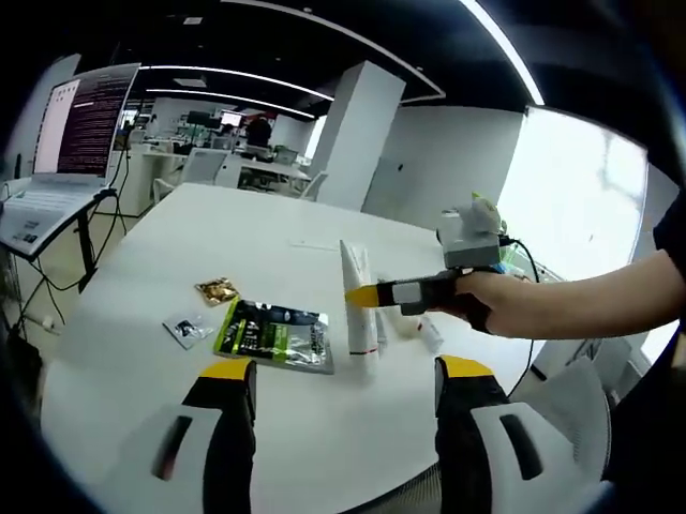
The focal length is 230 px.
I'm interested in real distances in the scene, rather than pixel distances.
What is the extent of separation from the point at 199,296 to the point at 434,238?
4.664 feet

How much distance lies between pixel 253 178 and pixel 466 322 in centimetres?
373.9

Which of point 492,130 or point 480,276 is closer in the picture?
point 480,276

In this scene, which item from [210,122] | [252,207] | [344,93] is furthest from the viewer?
[210,122]

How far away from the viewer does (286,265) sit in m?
0.497

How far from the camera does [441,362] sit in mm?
93

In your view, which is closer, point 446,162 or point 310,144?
point 446,162

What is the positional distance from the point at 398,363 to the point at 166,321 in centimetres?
35.3

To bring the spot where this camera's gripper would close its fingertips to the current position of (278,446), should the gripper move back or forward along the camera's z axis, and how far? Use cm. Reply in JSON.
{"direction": "forward", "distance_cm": 3.3}

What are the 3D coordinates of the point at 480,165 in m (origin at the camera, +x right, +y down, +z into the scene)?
(1.722, -1.185, 2.394)

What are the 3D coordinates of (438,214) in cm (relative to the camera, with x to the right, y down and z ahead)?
(127.5, -59.2, 294.8)

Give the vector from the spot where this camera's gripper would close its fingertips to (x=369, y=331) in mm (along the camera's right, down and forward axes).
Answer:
(29, 41, 145)

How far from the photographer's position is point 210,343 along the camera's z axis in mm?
241

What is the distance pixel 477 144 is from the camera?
2.419 m

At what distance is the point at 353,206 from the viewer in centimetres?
330.5

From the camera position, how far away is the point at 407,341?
0.384 meters

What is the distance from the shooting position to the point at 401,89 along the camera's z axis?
2682mm

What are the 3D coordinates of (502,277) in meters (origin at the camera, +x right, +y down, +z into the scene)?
(0.156, 0.021, 0.189)

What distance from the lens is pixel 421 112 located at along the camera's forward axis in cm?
327.7

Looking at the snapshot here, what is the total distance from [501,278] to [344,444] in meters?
0.237

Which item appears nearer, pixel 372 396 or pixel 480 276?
pixel 480 276

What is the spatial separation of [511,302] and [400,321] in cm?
27.6

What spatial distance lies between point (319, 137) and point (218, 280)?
3.390m

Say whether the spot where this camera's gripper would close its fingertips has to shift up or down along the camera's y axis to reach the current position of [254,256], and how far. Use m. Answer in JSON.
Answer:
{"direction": "up", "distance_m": 0.052}

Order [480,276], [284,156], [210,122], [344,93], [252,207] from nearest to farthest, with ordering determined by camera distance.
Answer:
[480,276]
[252,207]
[344,93]
[284,156]
[210,122]

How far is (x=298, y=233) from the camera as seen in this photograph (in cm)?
69.8

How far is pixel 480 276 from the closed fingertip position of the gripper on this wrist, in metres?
0.158
